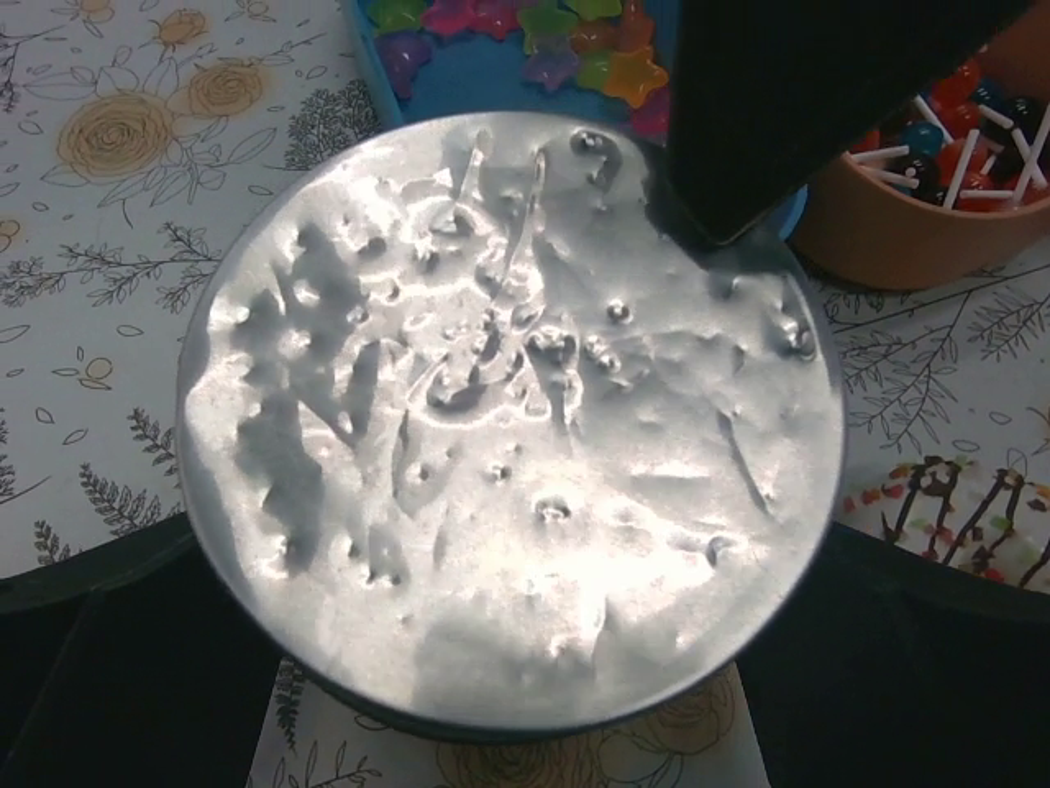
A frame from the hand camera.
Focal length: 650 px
Is the jar lid at (512, 444)'s width under 49 millimetres? Reply YES or NO.
NO.
So how far away from us is the blue tray at (443, 89) in this picture (mm)?
230 millimetres.
What is the distance between the jar lid at (512, 444) and the blue tray at (443, 89), measured point to point (mm)?
194 millimetres.
